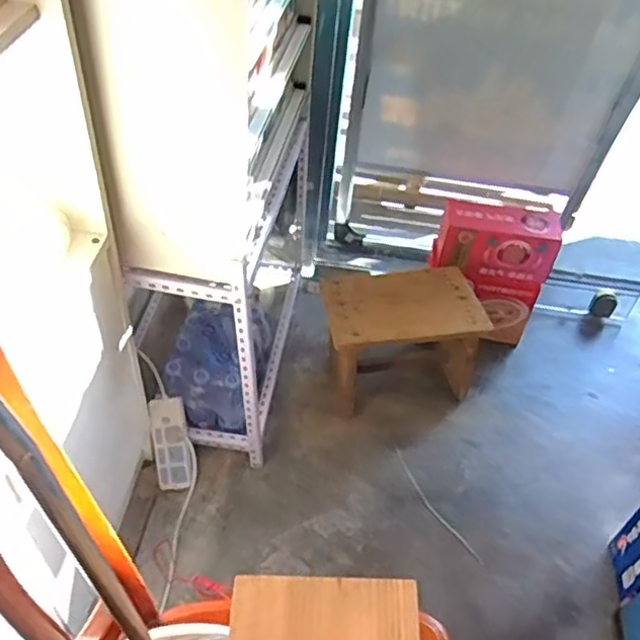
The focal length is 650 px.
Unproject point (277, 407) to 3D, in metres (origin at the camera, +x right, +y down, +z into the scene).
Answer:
(-0.102, 0.213, 1.591)

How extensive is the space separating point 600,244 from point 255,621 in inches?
69.64

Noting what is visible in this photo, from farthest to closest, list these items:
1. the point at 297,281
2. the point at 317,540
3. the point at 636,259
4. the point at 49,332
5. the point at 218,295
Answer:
the point at 636,259 → the point at 297,281 → the point at 317,540 → the point at 218,295 → the point at 49,332

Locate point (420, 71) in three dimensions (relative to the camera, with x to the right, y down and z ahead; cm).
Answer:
(24.2, -59.7, 157.0)

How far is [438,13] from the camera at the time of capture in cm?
143.3

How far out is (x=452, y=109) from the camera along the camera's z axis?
169.6 centimetres

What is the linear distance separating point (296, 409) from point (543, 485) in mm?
585

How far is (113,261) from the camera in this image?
1.076 m

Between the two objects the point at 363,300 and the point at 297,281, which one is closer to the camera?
the point at 363,300

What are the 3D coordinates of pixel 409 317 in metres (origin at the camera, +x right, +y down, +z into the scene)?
(0.196, -0.006, 1.430)

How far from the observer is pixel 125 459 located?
1.412 metres

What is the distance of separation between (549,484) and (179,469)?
0.817 metres

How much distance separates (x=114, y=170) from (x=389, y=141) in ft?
2.930

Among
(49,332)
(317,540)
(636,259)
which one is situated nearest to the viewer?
(49,332)

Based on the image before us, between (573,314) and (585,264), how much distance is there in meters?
0.219

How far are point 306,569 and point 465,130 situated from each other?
119.2 cm

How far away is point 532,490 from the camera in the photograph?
145.1 cm

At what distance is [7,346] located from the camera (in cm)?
95.8

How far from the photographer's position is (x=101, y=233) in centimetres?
96.9

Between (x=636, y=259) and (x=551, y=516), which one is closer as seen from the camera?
(x=551, y=516)

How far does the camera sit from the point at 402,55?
60.04 inches

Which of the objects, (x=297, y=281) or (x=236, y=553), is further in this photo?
(x=297, y=281)

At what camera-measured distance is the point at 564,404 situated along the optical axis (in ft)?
5.326
